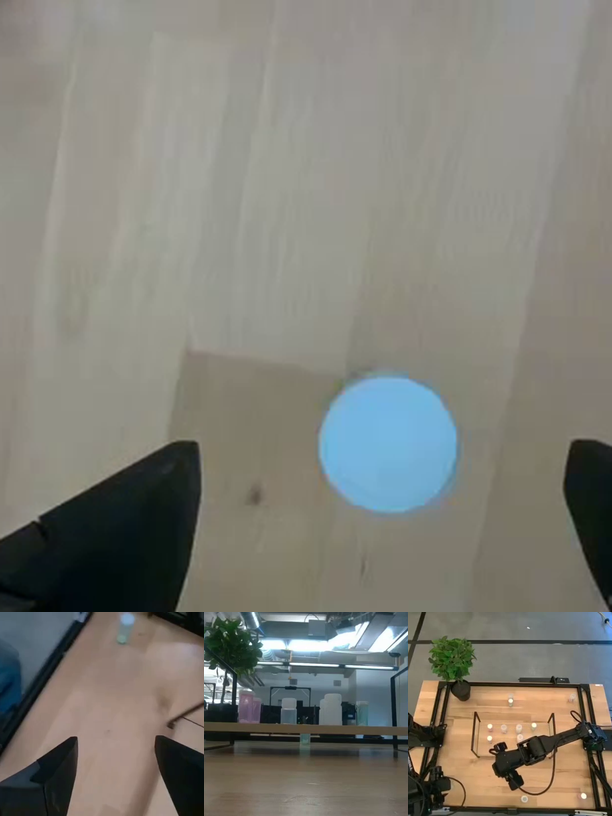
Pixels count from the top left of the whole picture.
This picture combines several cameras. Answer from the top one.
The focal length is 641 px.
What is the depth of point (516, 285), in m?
0.179
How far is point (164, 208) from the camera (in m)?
0.182
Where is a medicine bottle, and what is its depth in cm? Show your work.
Position in the image: (387, 439)
Edge pixels: (389, 373), (389, 514)
Size in the image = 514 - 373 = 141 px
Real size ≈ 2.7 cm
Depth = focal length * real size / size in the image = 641 * 2.7 / 141 = 12.3 cm
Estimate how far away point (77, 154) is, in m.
0.183
